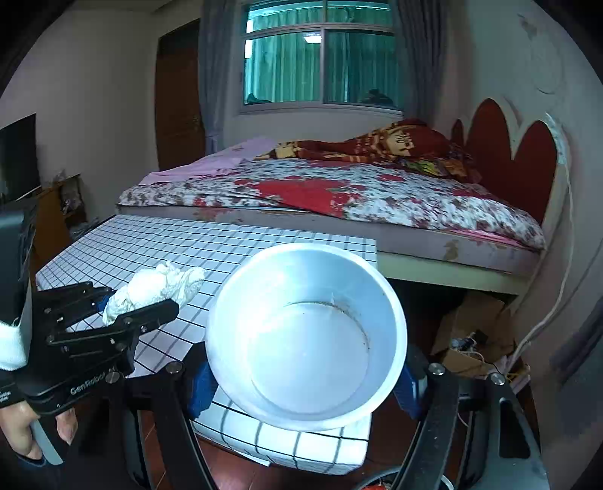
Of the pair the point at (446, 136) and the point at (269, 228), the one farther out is the point at (446, 136).
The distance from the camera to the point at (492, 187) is 894 millimetres.
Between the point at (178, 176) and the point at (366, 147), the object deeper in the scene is the point at (366, 147).
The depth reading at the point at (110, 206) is 1953 millimetres.
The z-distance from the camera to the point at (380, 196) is 677 millimetres.
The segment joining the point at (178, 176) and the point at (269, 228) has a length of 691 millimetres.
